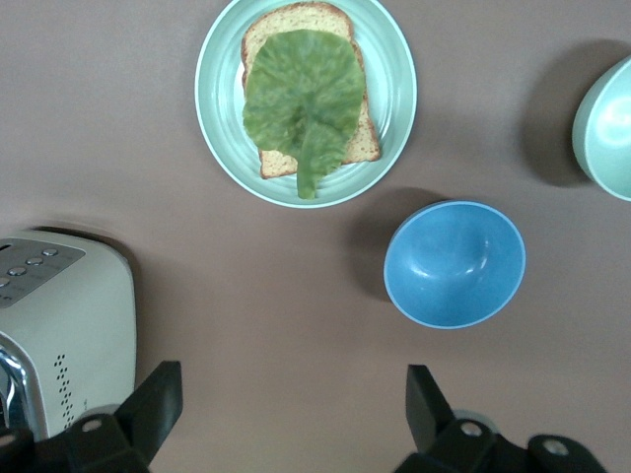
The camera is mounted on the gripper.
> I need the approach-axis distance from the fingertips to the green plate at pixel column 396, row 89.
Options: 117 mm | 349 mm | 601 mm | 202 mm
202 mm
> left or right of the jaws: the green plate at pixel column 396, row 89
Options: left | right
right
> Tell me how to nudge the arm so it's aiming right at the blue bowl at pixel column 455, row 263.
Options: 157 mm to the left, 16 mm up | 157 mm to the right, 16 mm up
157 mm to the right, 16 mm up
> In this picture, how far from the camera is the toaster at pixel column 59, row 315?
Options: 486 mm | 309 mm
309 mm
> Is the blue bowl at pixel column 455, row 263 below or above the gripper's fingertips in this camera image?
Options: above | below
above
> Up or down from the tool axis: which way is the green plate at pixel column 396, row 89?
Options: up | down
up
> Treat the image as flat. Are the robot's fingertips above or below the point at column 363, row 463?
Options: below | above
above
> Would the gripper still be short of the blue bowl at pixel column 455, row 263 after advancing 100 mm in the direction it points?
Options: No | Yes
Yes
